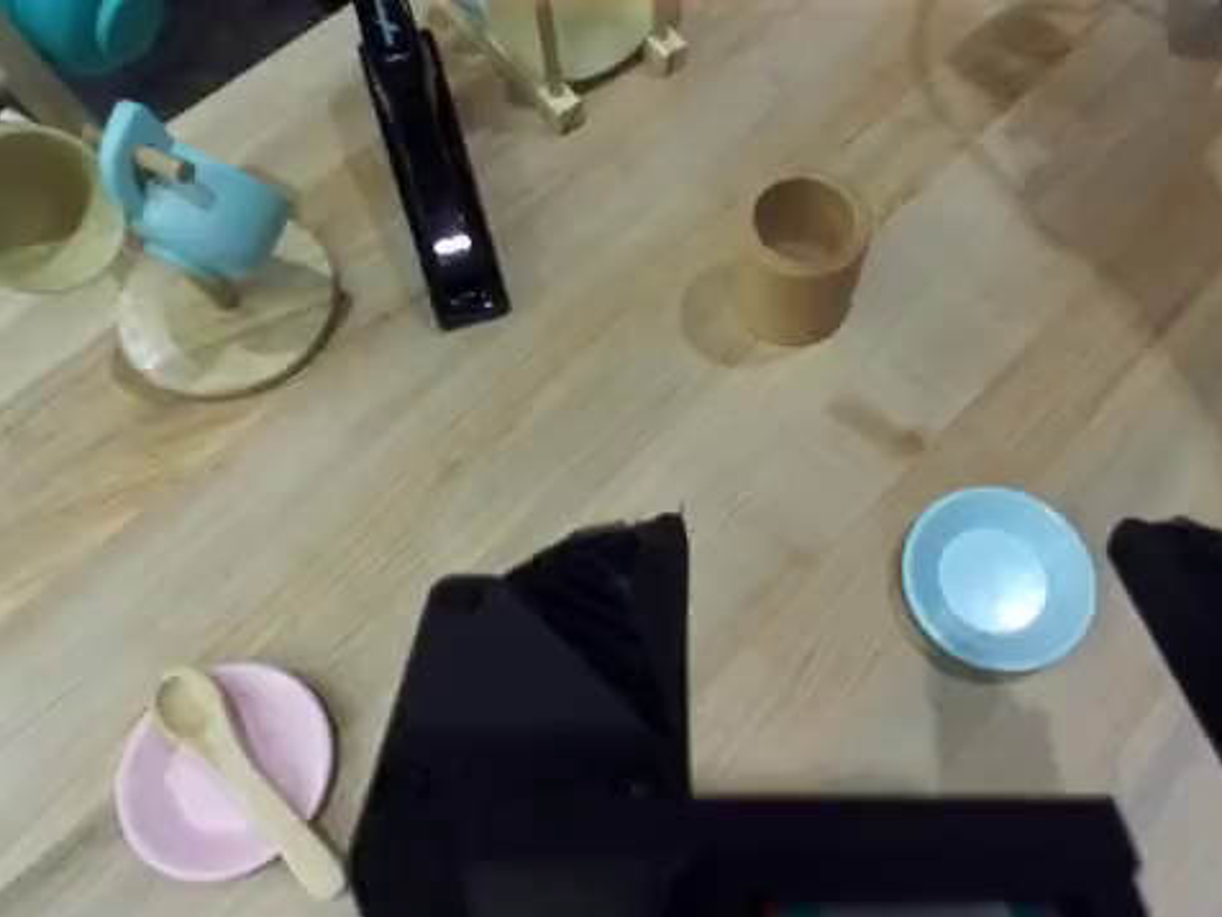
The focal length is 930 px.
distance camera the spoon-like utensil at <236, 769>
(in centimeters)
34.4
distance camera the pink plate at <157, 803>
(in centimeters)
34.9
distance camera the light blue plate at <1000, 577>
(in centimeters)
39.2
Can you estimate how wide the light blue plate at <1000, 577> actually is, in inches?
3.2
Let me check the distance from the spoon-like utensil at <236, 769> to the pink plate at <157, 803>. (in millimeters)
36
